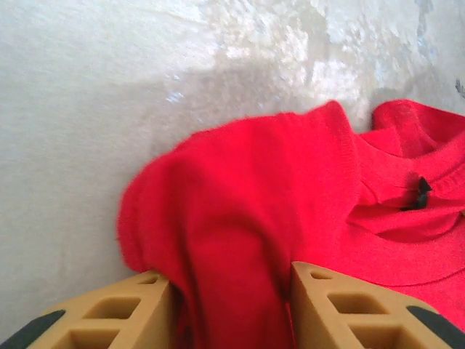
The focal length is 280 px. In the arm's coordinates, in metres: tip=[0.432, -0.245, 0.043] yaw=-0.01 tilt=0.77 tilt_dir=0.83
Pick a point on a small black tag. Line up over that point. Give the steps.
Small black tag: pixel (420, 190)
Spot straight below the gripper: (232, 276)
Gap right in the picture ≈ 0.110 m
Gap up in the picture ≈ 0.029 m
Picture right, in the arm's axes = (cos(yaw), sin(yaw)) = (cos(-0.01), sin(-0.01)) = (1.000, -0.010)
Picture up, in the arm's axes = (-sin(yaw), cos(yaw)) = (0.010, 1.000)
Move = gap right × picture right + gap up × picture up = 0.110 × (1.000, -0.010) + 0.029 × (0.010, 1.000) = (0.110, 0.028) m
Target = tip + move = (0.432, -0.245) + (0.110, 0.028) = (0.542, -0.217) m
Distance to move = √(0.110² + 0.028²) = 0.114 m
Lined up to begin with (within 0.02 m)? 0.114 ≥ 0.02, so no
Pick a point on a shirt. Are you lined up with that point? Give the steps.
Shirt: pixel (254, 218)
Spot straight below the gripper: (232, 276)
Gap right in the picture ≈ -0.003 m
Gap up in the picture ≈ 0.020 m
Picture right, in the arm's axes = (cos(yaw), sin(yaw)) = (cos(-0.01), sin(-0.01)) = (1.000, -0.010)
Picture up, in the arm's axes = (-sin(yaw), cos(yaw)) = (0.010, 1.000)
Move = gap right × picture right + gap up × picture up = -0.003 × (1.000, -0.010) + 0.020 × (0.010, 1.000) = (-0.003, 0.020) m
Target = tip + move = (0.432, -0.245) + (-0.003, 0.020) = (0.429, -0.225) m
Distance to move = √((-0.003)² + 0.020²) = 0.02022 m
Lined up (within 0.02 m)? 0.02022 ≥ 0.02, so no
